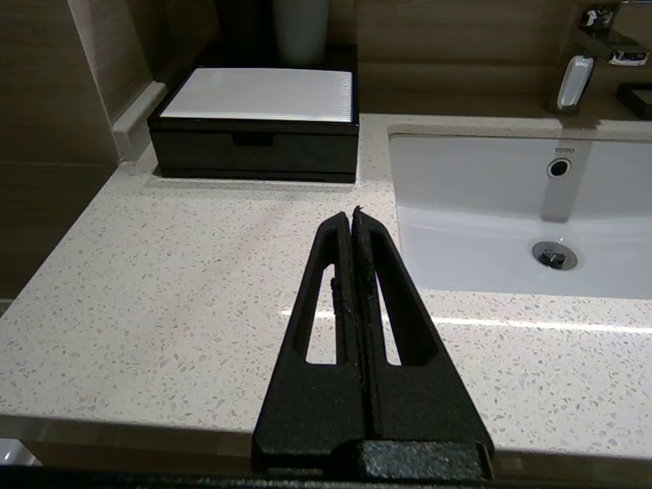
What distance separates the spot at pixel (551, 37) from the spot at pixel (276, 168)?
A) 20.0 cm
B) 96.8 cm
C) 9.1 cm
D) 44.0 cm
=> D
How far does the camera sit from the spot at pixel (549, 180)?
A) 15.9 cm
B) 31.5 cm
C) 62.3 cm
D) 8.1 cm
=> C
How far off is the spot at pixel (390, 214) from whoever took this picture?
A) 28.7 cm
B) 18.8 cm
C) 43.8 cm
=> C
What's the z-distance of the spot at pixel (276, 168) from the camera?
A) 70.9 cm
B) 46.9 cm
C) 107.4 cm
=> B
